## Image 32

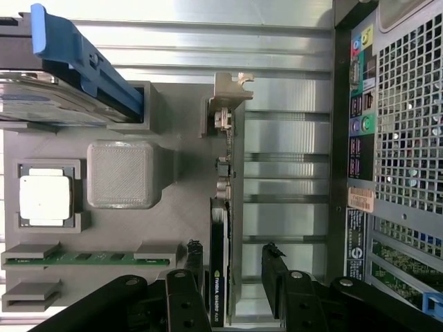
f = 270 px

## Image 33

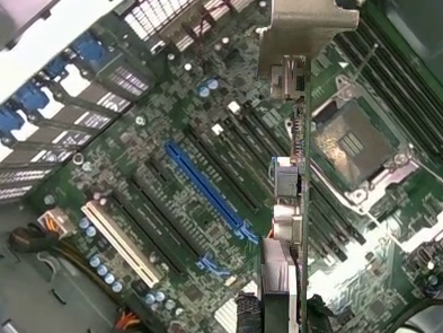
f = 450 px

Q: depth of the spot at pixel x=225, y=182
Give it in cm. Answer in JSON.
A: {"result_cm": 36.8}
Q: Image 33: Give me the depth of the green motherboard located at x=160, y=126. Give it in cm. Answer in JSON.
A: {"result_cm": 37.4}
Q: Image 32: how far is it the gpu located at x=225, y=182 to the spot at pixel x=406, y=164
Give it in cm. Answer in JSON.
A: {"result_cm": 11.7}
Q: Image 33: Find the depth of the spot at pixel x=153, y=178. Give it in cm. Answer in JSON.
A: {"result_cm": 37.4}
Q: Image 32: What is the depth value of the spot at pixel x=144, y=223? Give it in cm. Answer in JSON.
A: {"result_cm": 25.2}
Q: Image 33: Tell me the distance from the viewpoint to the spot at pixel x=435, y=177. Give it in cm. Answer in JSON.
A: {"result_cm": 33.0}
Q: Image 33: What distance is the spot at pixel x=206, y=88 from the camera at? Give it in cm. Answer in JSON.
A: {"result_cm": 36.5}
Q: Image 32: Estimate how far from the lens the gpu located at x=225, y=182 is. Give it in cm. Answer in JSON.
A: {"result_cm": 18.0}
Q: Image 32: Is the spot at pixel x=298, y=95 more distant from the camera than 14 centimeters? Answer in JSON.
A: {"result": true}
